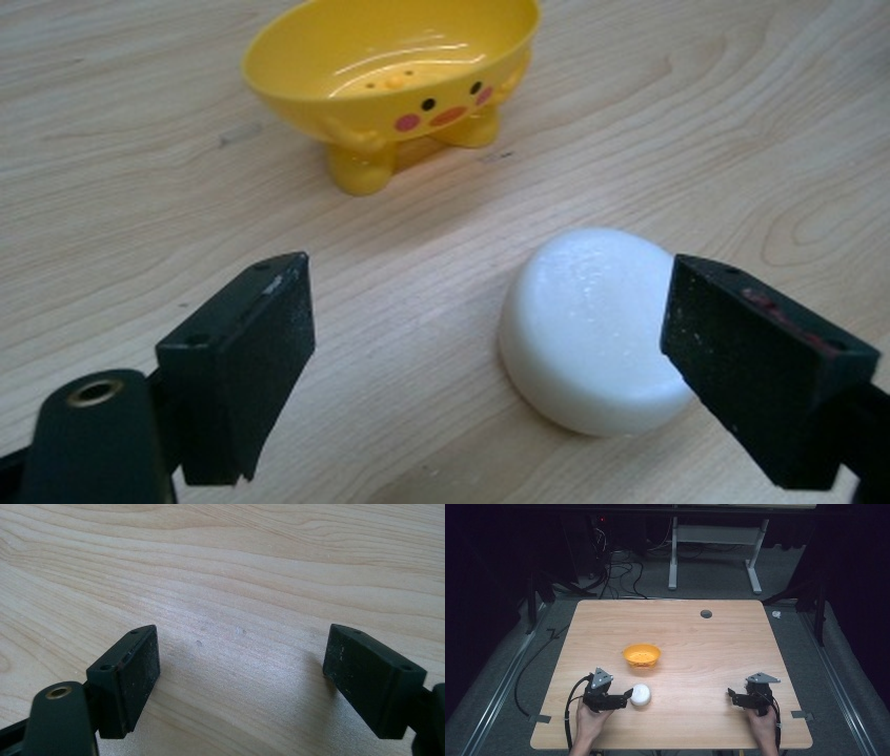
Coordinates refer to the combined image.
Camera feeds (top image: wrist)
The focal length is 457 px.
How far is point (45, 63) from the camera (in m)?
0.243
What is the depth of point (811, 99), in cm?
26.1
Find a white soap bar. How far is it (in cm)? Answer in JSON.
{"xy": [588, 328], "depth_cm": 13.8}
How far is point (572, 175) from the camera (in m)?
0.219
